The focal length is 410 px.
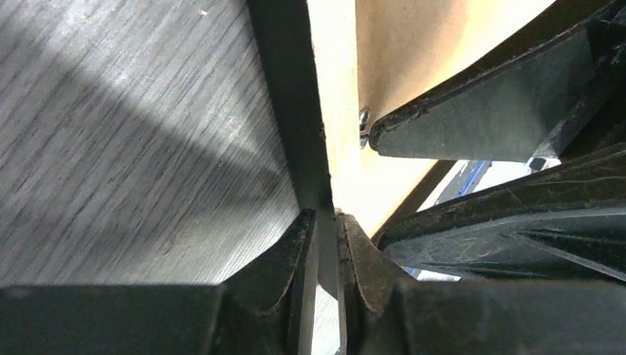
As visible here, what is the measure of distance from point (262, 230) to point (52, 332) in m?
0.120

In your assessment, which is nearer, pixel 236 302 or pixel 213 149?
pixel 236 302

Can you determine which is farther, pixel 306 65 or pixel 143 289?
pixel 306 65

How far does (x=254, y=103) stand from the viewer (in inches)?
4.52

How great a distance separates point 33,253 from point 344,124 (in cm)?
8.0

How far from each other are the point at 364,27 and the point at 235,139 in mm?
51

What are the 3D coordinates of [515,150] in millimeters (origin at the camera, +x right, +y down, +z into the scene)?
(77, -10, 152)

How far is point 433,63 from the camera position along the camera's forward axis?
0.556ft

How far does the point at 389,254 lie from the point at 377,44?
0.220 feet

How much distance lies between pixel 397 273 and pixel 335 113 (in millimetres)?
47

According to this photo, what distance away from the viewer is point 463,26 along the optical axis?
0.171 m

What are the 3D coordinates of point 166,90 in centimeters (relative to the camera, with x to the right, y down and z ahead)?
(-3.2, -1.9, 9.1)

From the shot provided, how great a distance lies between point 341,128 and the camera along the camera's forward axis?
0.118 meters

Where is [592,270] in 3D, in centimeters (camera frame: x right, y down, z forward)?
(8.2, 2.7, 11.6)

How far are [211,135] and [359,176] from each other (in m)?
0.055

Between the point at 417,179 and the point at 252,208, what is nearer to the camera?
the point at 252,208

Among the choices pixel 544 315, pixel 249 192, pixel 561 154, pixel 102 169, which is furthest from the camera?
pixel 561 154

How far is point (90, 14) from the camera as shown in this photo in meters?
0.071

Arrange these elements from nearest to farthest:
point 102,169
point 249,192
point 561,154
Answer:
point 102,169 < point 249,192 < point 561,154

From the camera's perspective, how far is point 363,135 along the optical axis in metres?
0.155

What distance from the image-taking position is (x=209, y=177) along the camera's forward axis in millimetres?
116

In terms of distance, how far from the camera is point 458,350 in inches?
1.19

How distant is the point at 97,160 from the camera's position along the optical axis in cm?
8.7
